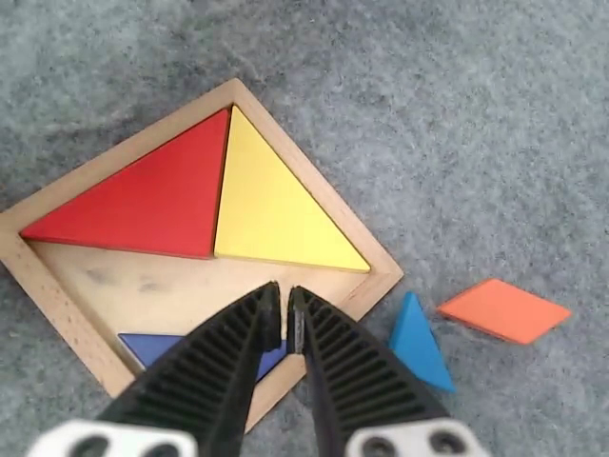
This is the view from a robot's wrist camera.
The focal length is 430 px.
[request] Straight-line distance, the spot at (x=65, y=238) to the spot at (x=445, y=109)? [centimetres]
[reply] About 19.9 cm
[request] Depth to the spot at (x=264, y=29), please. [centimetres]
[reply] About 22.2 cm
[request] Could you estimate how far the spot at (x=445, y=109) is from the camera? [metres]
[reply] About 0.242 m
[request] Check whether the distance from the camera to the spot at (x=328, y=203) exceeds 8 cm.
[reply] Yep
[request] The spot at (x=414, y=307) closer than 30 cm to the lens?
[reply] Yep
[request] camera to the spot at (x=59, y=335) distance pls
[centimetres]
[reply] About 16.0 cm
